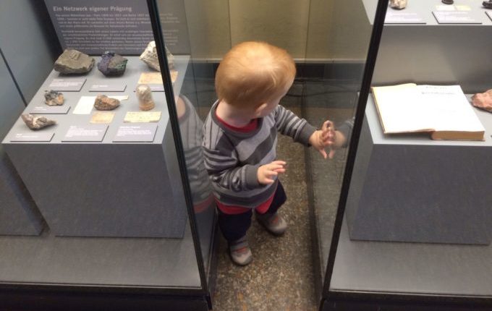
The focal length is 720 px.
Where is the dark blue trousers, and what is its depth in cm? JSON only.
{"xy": [244, 219], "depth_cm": 233.0}
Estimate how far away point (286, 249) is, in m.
2.518
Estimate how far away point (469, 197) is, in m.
2.254
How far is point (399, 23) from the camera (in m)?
2.187
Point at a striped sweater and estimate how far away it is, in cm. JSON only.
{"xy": [247, 155], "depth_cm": 200.6}
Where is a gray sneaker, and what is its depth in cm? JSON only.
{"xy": [273, 223], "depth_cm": 254.2}
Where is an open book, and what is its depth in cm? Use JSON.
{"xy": [427, 112], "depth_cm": 218.0}
